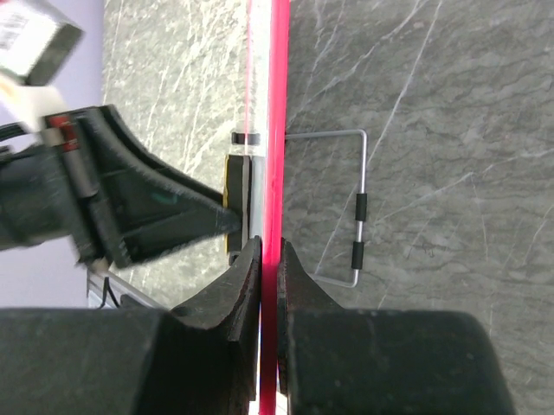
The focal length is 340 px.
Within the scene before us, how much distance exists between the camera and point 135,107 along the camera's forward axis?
2.102ft

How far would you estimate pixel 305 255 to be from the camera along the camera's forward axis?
0.373 m

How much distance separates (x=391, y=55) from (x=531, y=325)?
0.242 metres

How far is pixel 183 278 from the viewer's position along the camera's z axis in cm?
54.0

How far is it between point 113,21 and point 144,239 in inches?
26.59

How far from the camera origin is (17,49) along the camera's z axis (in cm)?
17.2

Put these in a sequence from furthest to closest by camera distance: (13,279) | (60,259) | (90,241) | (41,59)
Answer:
(60,259), (13,279), (90,241), (41,59)

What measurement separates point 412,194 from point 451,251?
0.185 ft

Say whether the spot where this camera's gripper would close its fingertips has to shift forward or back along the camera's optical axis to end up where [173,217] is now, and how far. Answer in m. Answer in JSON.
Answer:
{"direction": "forward", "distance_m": 0.080}

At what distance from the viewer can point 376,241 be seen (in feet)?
1.042

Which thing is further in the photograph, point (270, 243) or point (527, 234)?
point (527, 234)

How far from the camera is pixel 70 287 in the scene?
2.627 feet

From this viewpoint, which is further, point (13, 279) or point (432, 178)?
point (13, 279)

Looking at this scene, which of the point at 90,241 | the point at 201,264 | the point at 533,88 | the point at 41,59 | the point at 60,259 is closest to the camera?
the point at 41,59

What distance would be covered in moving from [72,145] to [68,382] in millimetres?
198

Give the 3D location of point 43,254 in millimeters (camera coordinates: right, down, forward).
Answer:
(-536, 109, 749)

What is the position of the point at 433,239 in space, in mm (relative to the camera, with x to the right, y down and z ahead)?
(124, 28, 282)

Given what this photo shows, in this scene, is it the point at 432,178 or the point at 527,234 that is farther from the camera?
the point at 432,178

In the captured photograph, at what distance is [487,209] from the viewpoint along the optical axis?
0.255 metres

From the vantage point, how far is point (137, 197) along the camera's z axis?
0.712 ft

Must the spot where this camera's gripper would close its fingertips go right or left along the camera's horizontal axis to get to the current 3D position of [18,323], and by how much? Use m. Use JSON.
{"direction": "left", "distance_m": 0.021}

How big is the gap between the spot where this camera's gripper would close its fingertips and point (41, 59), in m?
0.159

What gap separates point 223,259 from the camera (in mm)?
470

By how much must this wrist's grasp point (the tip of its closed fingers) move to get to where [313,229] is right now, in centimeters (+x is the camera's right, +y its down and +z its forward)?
(3.7, 0.7, 21.6)

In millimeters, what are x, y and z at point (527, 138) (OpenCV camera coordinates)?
(172, -48, 238)

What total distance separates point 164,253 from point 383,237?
0.190 m

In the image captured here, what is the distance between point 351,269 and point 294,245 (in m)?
0.075
